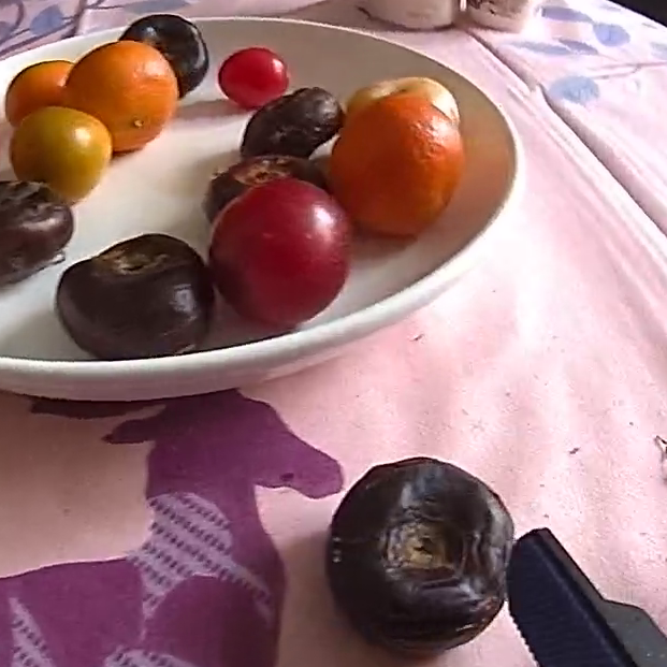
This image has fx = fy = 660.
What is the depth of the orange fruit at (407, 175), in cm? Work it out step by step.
Actual size ≈ 3.9 cm
Opposite edges: (350, 118), (442, 210)
Size in pixels = √((442 - 350)² + (210 - 118)²) = 130 px
Depth = focal length × actual size / size in pixels = 660 × 3.9 / 130 = 19.8 cm
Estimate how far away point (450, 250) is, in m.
0.186
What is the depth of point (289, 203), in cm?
16.7
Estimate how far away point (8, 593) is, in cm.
14.3
